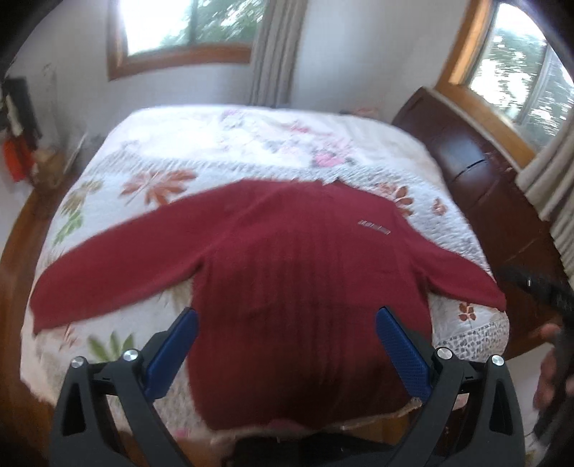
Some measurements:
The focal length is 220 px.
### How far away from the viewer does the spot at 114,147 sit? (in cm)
80.4 centimeters

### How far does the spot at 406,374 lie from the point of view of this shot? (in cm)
7.9 centimeters

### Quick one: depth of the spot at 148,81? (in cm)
123.8 centimeters

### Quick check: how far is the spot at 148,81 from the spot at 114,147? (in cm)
106.6 centimeters

